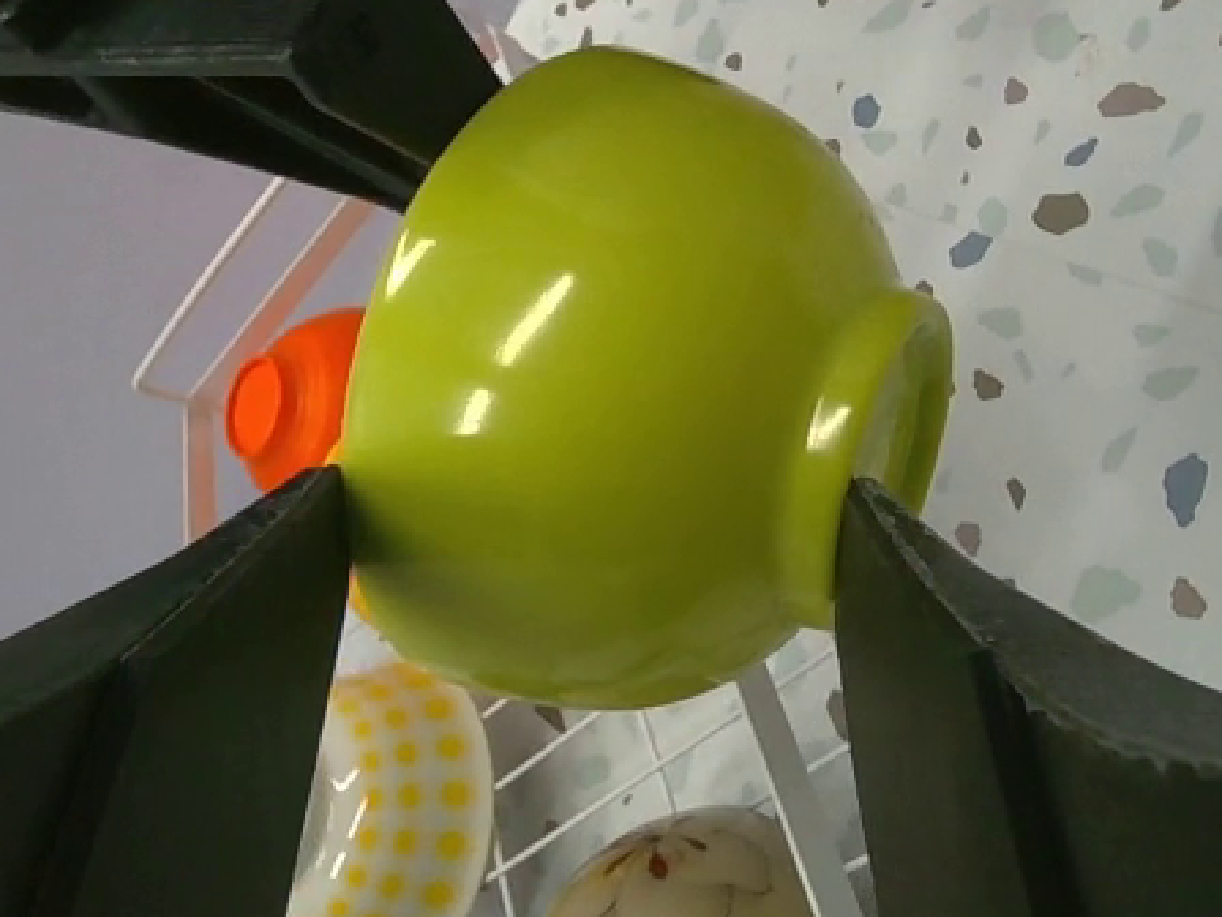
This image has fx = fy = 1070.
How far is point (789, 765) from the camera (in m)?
0.234
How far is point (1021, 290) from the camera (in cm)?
34.3
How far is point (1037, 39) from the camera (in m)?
0.367
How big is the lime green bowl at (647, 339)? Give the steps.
True span ≈ 8.9 cm
Edges: (561, 701), (735, 90)
Span in the image = √((735 - 561)² + (701 - 90)²) = 635 px
